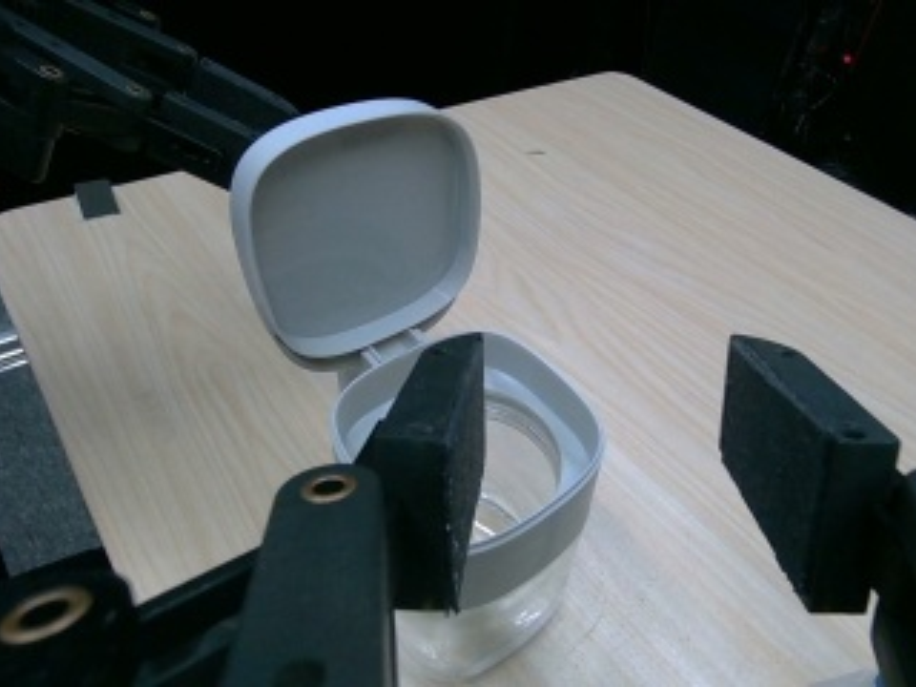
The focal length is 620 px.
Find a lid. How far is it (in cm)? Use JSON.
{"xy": [356, 187], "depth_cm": 18.1}
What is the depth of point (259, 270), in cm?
17.0
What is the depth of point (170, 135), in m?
0.205
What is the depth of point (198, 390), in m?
0.312
